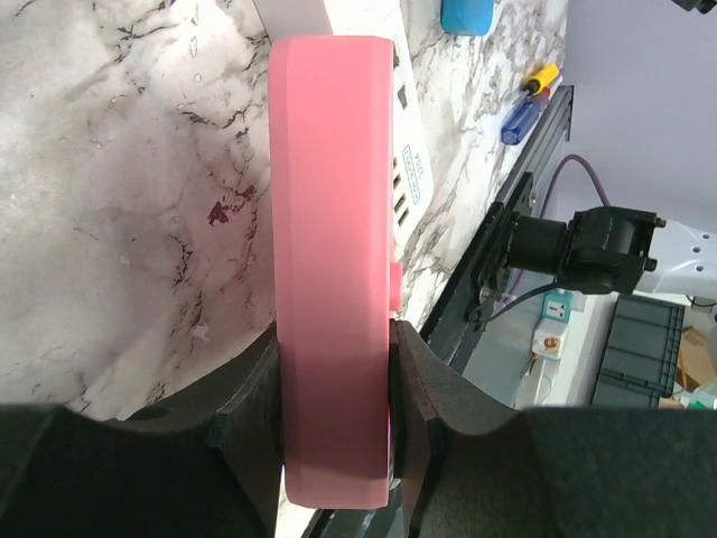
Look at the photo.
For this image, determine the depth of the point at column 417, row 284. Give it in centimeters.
34.3 centimeters.
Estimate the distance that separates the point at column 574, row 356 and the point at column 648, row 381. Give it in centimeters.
37.1 centimeters.
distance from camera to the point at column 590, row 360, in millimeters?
2453 millimeters.
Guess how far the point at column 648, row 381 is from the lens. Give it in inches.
90.5 inches.
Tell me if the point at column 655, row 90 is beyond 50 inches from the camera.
No.
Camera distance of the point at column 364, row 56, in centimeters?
10.5 centimeters.
